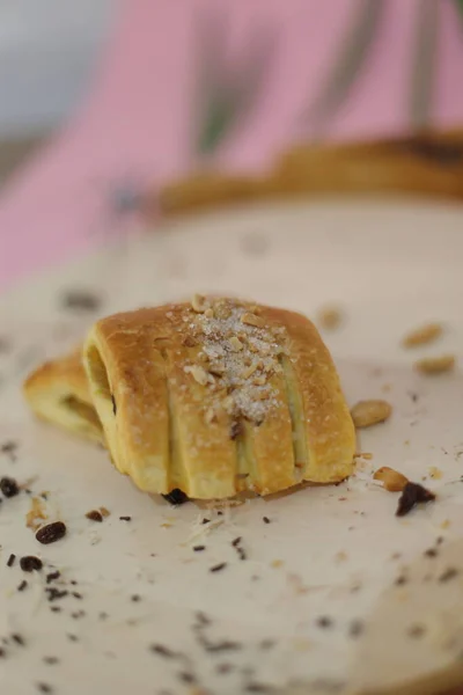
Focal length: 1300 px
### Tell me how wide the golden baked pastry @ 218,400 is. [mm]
51 mm

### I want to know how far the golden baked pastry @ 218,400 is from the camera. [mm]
329 mm

